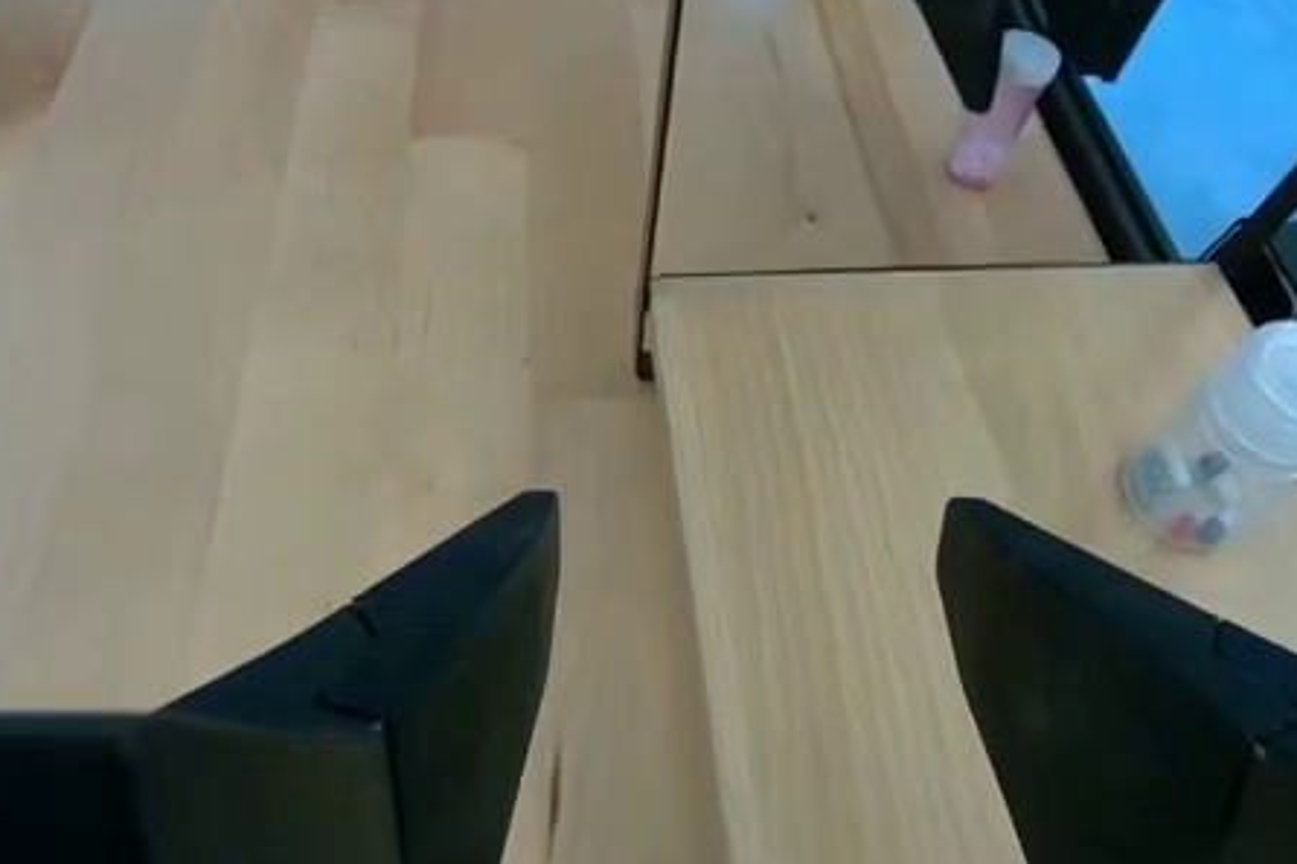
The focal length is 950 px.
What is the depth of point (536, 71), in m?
0.42
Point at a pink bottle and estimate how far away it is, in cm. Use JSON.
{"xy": [1030, 59], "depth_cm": 35.5}
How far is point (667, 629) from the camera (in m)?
0.28
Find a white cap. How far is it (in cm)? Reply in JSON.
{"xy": [1295, 394], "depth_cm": 21.6}
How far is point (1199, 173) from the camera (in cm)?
164.0
